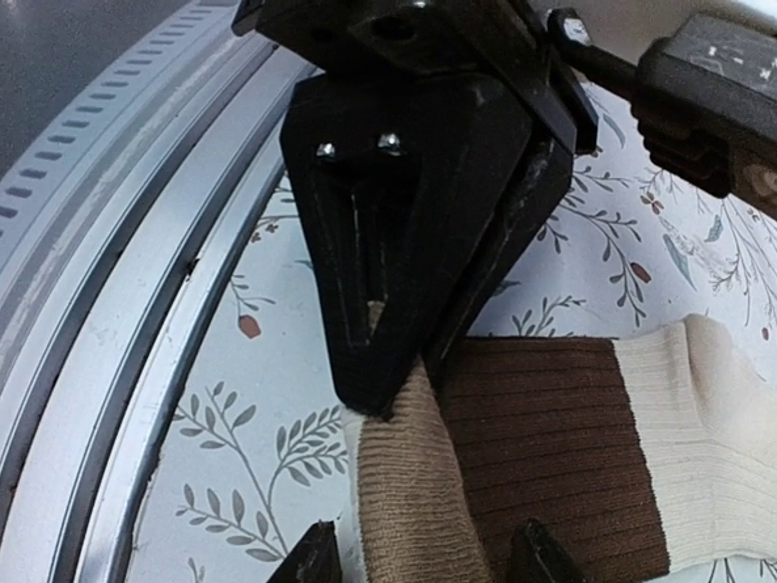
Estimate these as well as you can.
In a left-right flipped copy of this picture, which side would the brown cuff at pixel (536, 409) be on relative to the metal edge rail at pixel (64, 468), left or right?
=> left
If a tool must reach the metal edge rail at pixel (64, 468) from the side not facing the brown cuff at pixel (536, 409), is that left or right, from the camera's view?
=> left
